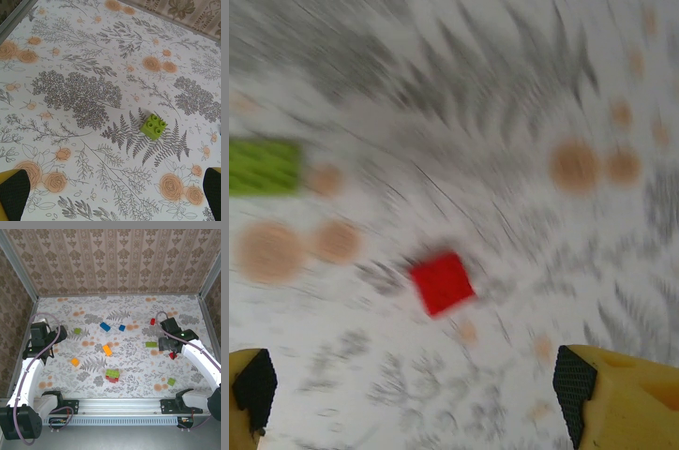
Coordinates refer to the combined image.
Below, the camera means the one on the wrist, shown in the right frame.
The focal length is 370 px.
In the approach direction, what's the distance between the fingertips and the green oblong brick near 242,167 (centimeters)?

13.6 cm or so.

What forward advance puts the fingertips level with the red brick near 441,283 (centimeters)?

Approx. 11.9 cm.

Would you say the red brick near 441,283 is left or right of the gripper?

right

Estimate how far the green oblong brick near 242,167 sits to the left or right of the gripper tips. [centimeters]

It's 9.7 cm left.

